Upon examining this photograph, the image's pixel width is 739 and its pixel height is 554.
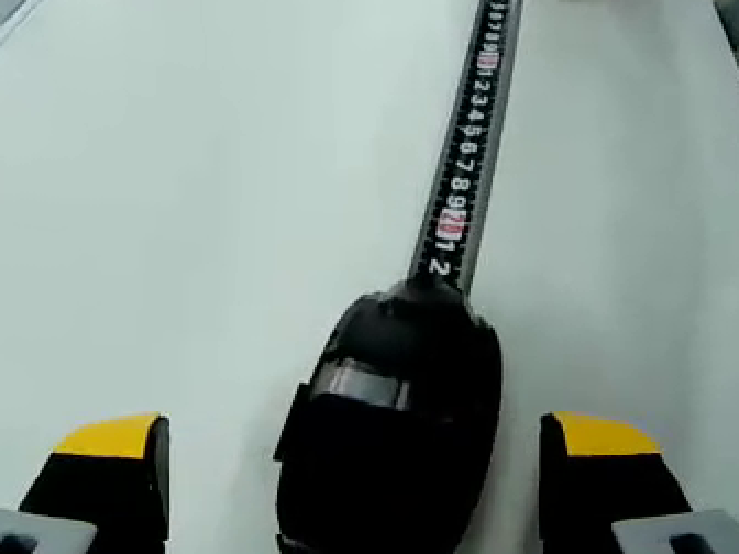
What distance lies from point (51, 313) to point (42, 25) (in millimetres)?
267

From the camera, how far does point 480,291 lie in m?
0.198

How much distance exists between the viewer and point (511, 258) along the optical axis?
20.2cm

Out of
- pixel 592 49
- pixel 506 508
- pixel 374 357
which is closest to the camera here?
pixel 374 357

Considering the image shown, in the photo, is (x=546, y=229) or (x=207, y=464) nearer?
(x=207, y=464)

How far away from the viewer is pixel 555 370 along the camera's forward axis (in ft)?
0.608

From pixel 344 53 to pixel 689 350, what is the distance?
246mm

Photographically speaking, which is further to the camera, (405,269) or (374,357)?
(405,269)

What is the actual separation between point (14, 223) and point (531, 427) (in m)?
0.288

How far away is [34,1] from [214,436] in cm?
41.6

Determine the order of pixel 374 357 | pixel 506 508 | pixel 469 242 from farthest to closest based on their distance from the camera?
pixel 469 242
pixel 506 508
pixel 374 357

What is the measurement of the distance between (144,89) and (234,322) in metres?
0.160

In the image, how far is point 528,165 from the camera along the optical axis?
0.218m

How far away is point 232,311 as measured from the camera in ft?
0.647

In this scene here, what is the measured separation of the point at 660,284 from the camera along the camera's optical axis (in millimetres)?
195

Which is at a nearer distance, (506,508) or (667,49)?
(506,508)

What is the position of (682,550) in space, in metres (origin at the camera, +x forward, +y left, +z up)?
(0.053, -0.050, -0.047)

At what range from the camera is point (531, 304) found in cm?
19.5

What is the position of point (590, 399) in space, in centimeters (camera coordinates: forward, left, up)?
(18.0, -9.4, -5.5)

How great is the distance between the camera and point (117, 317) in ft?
0.642

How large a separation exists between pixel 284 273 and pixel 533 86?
0.170m

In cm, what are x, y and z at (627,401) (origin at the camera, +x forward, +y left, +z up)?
(17.9, -11.3, -5.9)

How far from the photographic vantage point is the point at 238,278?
20.2 centimetres
